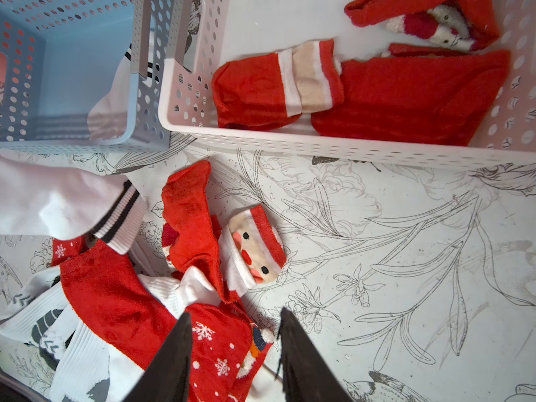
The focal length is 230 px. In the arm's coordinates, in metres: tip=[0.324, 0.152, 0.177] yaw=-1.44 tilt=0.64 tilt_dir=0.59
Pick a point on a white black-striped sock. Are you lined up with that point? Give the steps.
White black-striped sock: at (24, 198)
Going straight down, the gripper lands at: (283, 263)
Offset right in the picture ≈ -0.181 m
Offset up in the picture ≈ 0.056 m
Picture right, in the arm's axes = (cos(yaw), sin(yaw)) = (cos(-1.44), sin(-1.44)) = (0.130, -0.991)
Picture up, in the arm's axes = (-sin(yaw), cos(yaw)) = (0.991, 0.130)
Move = offset right × picture right + offset up × picture up = -0.181 × (0.130, -0.991) + 0.056 × (0.991, 0.130) = (0.032, 0.187) m
New position = tip + move = (0.324, 0.152) + (0.032, 0.187) = (0.356, 0.339) m
Distance to move = √(0.032² + 0.187²) = 0.190 m
Lined up (within 0.02 m)? 0.190 ≥ 0.02, so no
